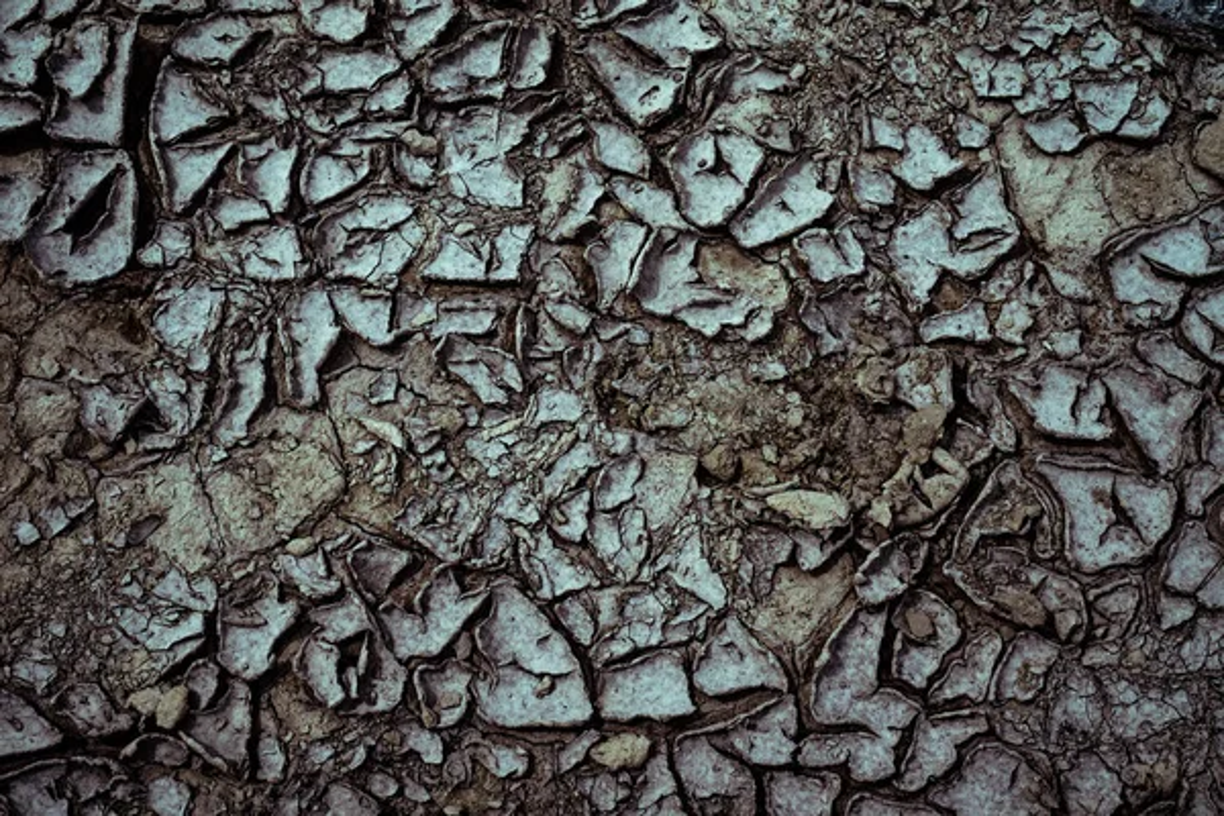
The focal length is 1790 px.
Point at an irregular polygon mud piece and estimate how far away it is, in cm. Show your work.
Location: (86, 219)
Opposite edges: (62, 284), (113, 151)
Size in pixels = √((113 − 62)² + (284 − 151)²) = 142 px
True size ≈ 7.5 cm
Distance from the camera = focal length × true size / size in pixels = 1790 × 7.5 / 142 = 94.5 cm
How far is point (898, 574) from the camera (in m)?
0.91
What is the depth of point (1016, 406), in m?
0.92
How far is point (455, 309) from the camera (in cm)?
94.4
